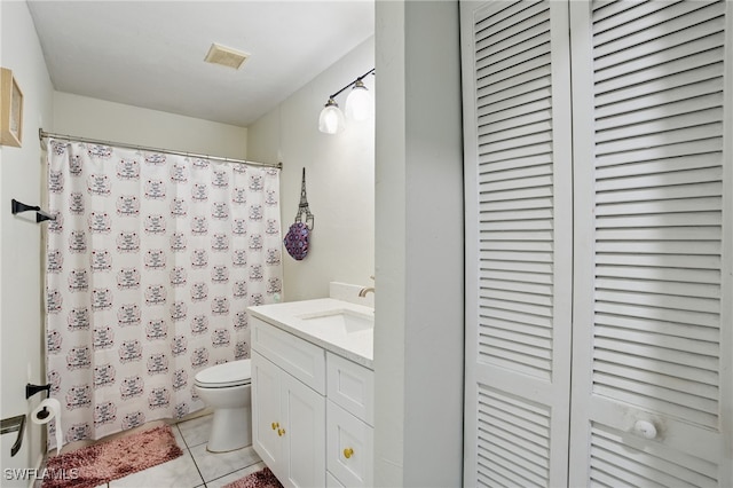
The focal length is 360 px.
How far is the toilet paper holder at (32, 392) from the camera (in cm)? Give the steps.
Edges: (39, 384), (39, 418)
Physical size ≈ 15.6 cm
Size in the image = 418 − 384 = 34 px
Distance from the camera = focal length × physical size / size in the image = 360 × 15.6 / 34 = 165.2 cm
